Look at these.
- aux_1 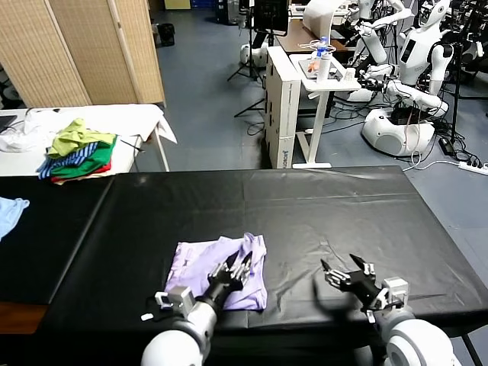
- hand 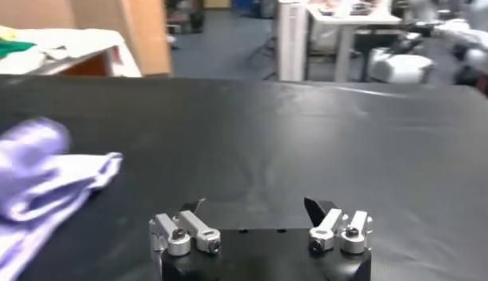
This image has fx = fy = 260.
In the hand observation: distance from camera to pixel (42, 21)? The depth of pixel (42, 21) is 6.8 feet.
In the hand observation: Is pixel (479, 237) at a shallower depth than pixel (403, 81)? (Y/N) Y
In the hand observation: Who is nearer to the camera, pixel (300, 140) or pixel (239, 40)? Between pixel (239, 40) and pixel (300, 140), the nearer to the camera turns out to be pixel (300, 140).
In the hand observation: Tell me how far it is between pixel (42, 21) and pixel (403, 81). The direct distance between pixel (42, 21) and pixel (403, 81) works out to 10.3 feet.
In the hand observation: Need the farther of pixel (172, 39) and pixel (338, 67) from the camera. Seen from the camera, of pixel (172, 39) and pixel (338, 67) the further one is pixel (172, 39).
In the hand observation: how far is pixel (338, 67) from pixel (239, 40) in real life The distance from pixel (239, 40) to pixel (338, 67) is 9.9 feet.
